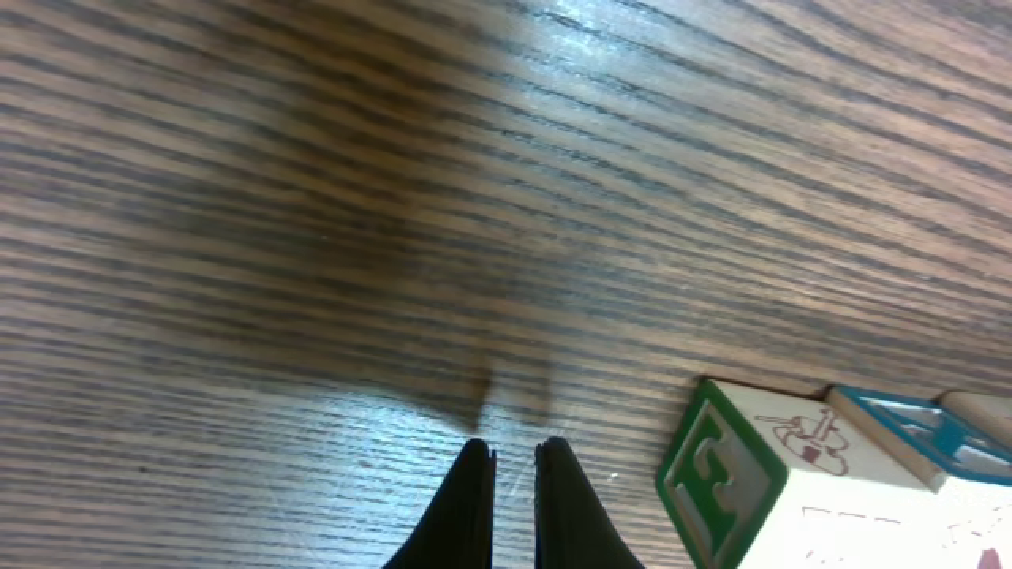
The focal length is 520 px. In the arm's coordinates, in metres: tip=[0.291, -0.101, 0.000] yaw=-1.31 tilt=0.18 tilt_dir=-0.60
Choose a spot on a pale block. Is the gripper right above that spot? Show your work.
Pale block: pixel (785, 492)
Spot straight below the gripper: (495, 432)
Gap right in the picture ≈ 0.043 m
Gap up in the picture ≈ 0.006 m, after correcting for the viewing angle (in raw pixels, the point is below the landing spot)
Picture right, in the arm's axes = (cos(yaw), sin(yaw)) = (cos(-1.31), sin(-1.31)) = (0.258, -0.966)
Picture up, in the arm's axes = (-sin(yaw), cos(yaw)) = (0.966, 0.258)
Move = gap right × picture right + gap up × picture up = 0.043 × (0.258, -0.966) + 0.006 × (0.966, 0.258) = (0.017, -0.040) m
Goal = tip + move = (0.291, -0.101) + (0.017, -0.040) = (0.308, -0.141) m
Distance to move = √(0.017² + (-0.040)²) = 0.043 m
Lined up (within 0.02 m)? 0.043 ≥ 0.02, so no
